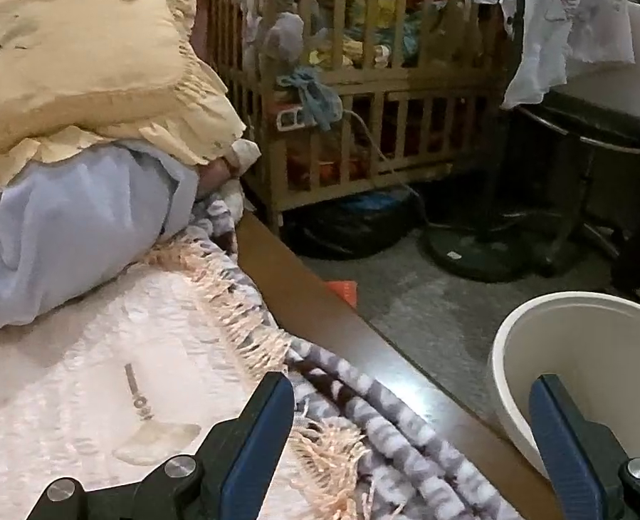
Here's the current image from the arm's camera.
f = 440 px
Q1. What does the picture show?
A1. A robot gripper's view of a bed with pillows and blankets, with a white bin beside it and a wooden crib full of things behind.

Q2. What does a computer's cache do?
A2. It keeps frequently used data close at hand so it can be accessed faster.

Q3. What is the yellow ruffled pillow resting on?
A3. It is resting on a light blue-grey pillow or bundle of cloth.

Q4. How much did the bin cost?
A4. The photo doesn't show what the bin cost, so I can't tell.

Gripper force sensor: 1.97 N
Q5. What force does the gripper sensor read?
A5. 1.97 N.

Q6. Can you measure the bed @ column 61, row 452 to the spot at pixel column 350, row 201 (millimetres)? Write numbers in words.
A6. One thousand twenty-eight millimetres.

